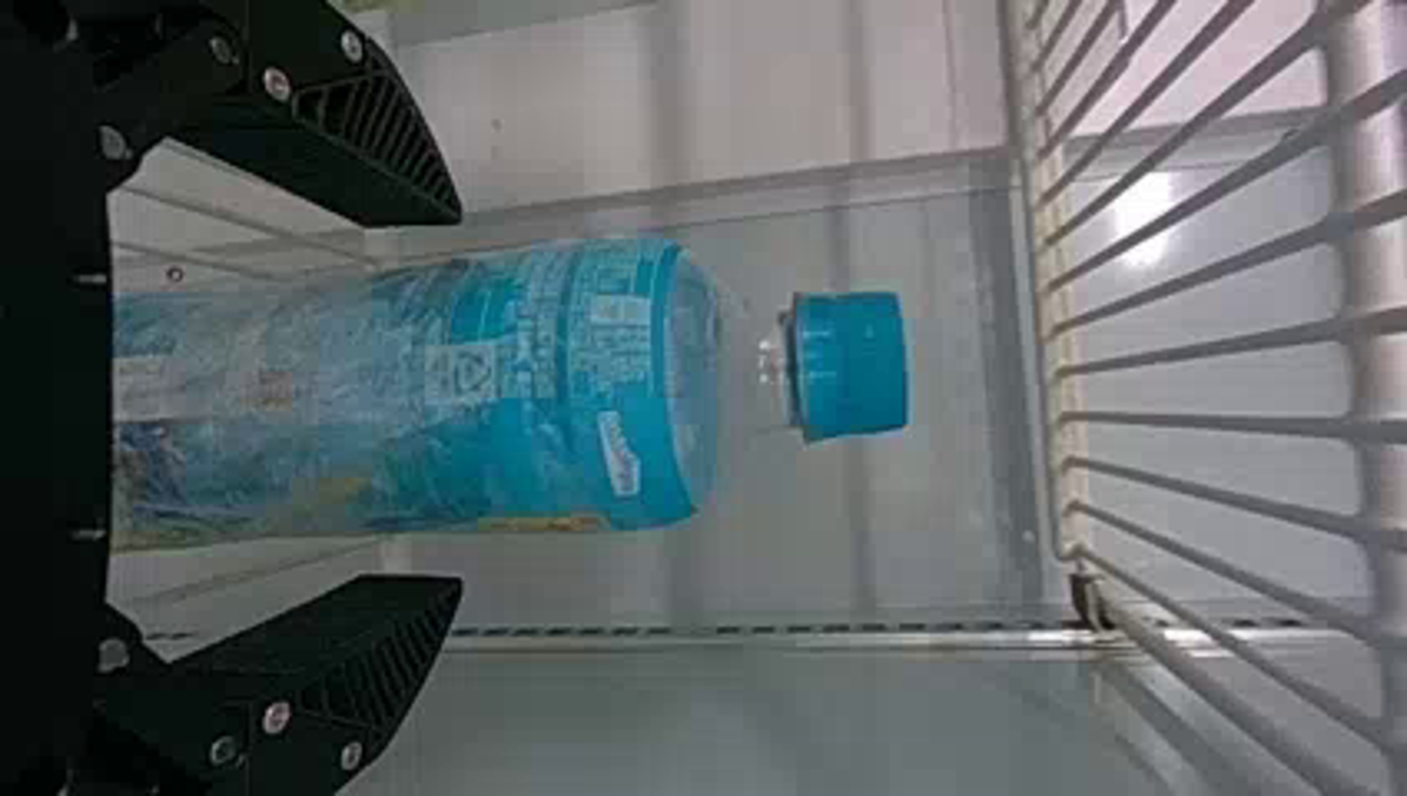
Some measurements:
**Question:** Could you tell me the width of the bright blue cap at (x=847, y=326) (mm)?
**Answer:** Around 20 mm.

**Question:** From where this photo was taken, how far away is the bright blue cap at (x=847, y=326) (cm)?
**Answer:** Around 14 cm.

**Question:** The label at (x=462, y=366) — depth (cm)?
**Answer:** Around 14 cm.

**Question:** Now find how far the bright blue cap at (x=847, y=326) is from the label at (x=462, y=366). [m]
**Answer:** Around 0.07 m.

